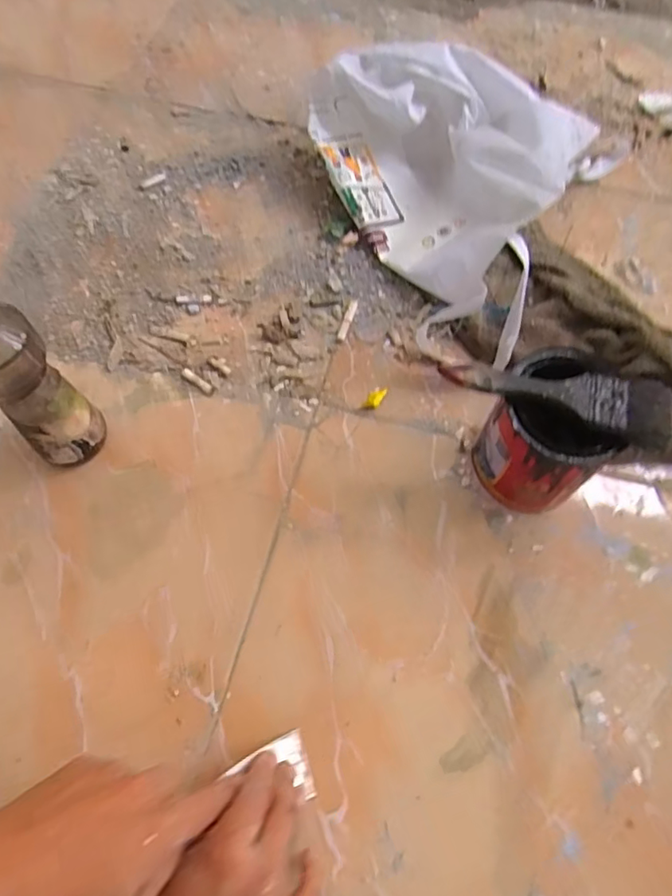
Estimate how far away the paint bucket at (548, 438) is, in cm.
49.9
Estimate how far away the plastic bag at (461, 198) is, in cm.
64.3
